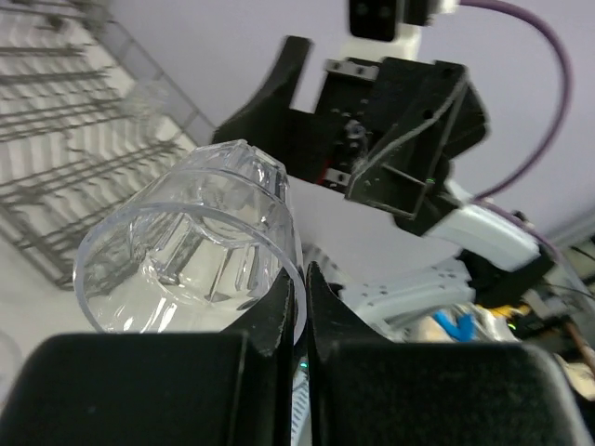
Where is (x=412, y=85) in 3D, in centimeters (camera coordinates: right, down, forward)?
(7.3, -9.3, 24.2)

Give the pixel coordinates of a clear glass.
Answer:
(186,251)

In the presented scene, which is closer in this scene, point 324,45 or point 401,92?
point 401,92

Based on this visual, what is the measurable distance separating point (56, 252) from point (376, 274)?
674 mm

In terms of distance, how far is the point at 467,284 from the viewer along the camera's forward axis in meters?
0.524

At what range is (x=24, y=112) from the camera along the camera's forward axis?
0.544 metres

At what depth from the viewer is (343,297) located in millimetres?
569

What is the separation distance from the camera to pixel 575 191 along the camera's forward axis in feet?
2.261

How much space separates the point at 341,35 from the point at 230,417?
30.06 inches

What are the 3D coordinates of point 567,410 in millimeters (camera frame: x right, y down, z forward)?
(23, 16, 31)

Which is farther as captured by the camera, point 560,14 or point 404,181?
point 560,14

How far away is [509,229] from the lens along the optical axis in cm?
44.3

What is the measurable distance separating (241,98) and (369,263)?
0.490 m

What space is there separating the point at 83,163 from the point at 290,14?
1.539 feet

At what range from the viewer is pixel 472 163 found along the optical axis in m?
0.717

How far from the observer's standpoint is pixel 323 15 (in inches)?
26.99

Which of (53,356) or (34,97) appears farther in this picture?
(34,97)

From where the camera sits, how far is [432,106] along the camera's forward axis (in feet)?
0.703
